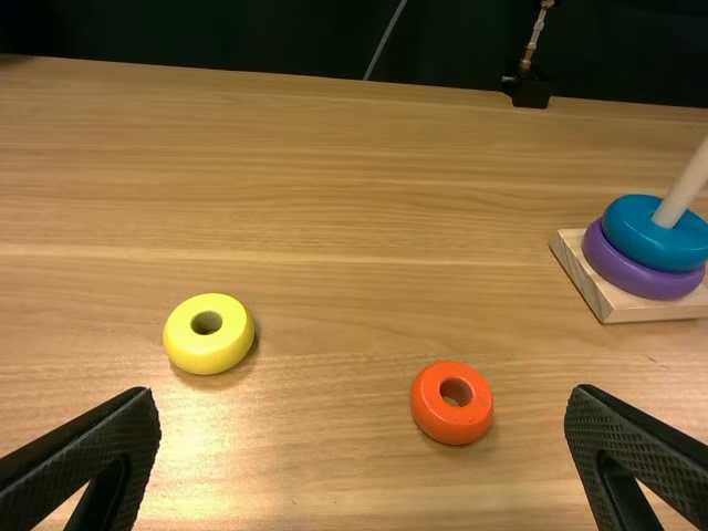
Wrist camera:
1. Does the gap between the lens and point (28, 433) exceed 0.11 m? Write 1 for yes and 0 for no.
1
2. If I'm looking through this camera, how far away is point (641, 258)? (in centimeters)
About 27.0 cm.
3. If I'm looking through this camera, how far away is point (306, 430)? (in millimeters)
About 216 mm.
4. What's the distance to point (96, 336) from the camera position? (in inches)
About 9.6 in.
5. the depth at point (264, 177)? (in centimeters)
About 38.1 cm.
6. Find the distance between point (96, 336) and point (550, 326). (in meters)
About 0.279 m.
